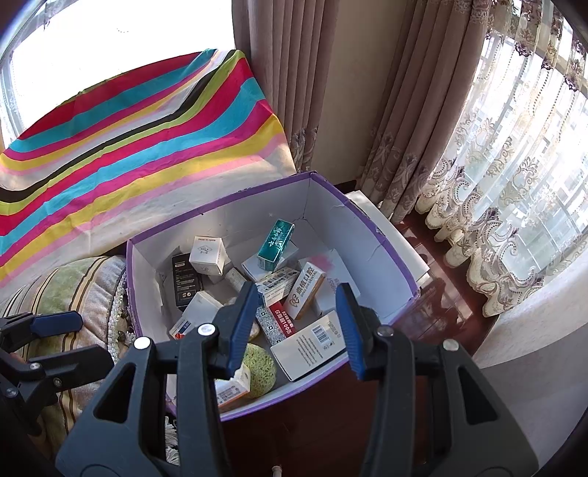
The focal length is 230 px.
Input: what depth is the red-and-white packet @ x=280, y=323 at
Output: 0.279m
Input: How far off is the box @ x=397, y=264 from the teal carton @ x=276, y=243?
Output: 0.161m
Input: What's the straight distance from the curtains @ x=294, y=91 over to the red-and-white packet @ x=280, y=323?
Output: 0.585m
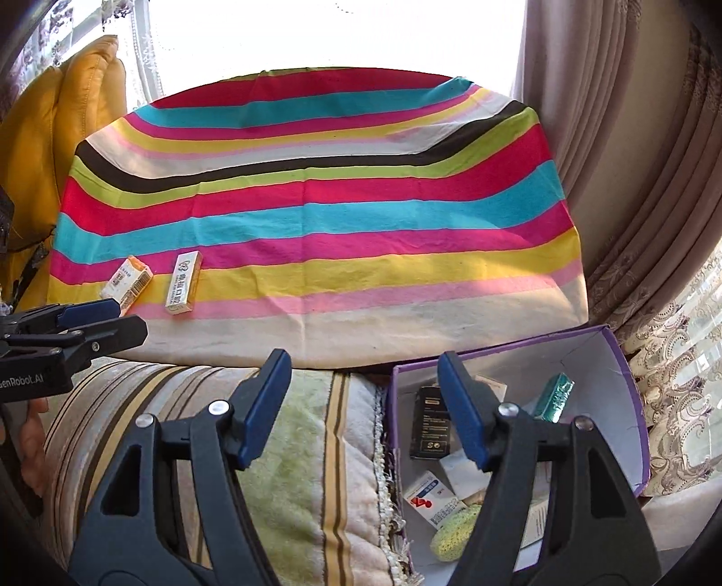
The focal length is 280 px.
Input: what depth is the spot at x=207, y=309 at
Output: 0.258m
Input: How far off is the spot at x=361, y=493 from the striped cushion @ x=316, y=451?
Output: 0.039m
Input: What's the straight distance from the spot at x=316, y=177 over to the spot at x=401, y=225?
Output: 0.168m
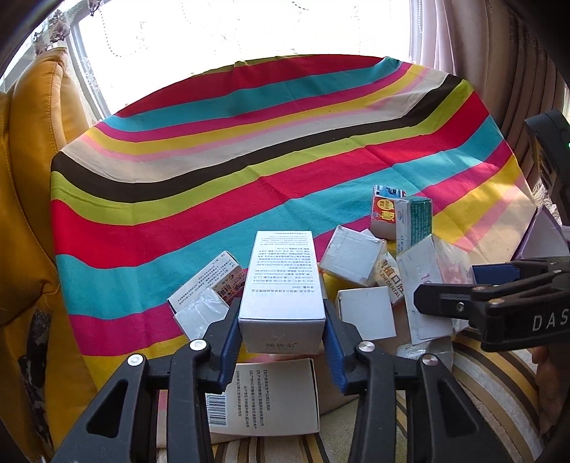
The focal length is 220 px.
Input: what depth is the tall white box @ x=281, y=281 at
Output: 0.120m
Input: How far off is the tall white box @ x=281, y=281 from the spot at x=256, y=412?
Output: 0.082m
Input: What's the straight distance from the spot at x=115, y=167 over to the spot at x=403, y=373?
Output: 0.424m
